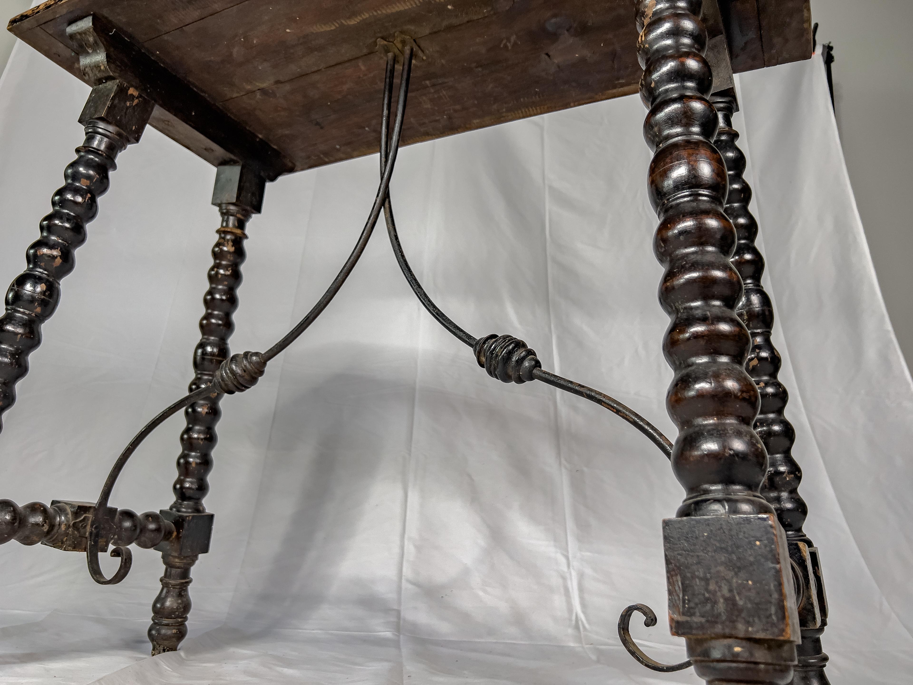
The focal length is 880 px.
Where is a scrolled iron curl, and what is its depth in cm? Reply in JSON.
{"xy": [252, 361], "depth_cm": 104.4}
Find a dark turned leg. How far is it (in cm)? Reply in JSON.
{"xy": [206, 415], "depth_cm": 119.5}
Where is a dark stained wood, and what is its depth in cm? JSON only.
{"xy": [171, 97], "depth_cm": 109.3}
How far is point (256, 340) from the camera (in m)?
1.645
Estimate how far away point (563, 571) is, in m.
1.340
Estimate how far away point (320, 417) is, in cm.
156.0
